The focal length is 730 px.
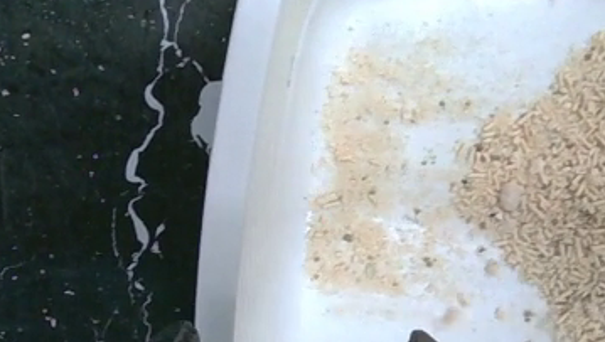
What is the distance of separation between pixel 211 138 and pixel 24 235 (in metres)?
0.066

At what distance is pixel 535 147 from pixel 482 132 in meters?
0.018

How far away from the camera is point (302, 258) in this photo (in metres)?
0.232

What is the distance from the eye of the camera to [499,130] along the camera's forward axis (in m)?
0.230

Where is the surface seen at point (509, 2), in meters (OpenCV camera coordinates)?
(0.062, -0.050, 0.225)

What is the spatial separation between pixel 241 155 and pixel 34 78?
0.331 ft

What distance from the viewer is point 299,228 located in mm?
230

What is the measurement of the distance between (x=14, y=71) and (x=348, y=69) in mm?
98

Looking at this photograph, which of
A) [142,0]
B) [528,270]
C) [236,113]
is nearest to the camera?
[236,113]

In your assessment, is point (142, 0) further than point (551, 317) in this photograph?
No

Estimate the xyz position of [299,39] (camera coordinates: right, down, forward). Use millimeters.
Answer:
(-1, -37, 217)

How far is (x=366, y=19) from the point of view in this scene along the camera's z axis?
0.221 meters

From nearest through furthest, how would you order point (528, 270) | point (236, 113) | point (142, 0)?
point (236, 113)
point (142, 0)
point (528, 270)

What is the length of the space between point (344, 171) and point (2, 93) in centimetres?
10.4

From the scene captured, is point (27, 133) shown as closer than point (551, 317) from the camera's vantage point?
Yes

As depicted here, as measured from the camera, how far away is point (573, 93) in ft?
0.754

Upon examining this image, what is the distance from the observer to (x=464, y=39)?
0.739ft

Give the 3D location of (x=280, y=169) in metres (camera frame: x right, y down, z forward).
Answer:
(-0.007, 0.000, 0.224)

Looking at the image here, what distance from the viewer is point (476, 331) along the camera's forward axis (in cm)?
24.3

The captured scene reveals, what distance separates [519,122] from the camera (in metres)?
0.230

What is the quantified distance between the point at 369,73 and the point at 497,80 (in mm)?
40

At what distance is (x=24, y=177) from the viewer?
22.3 cm

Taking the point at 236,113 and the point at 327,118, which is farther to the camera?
the point at 327,118
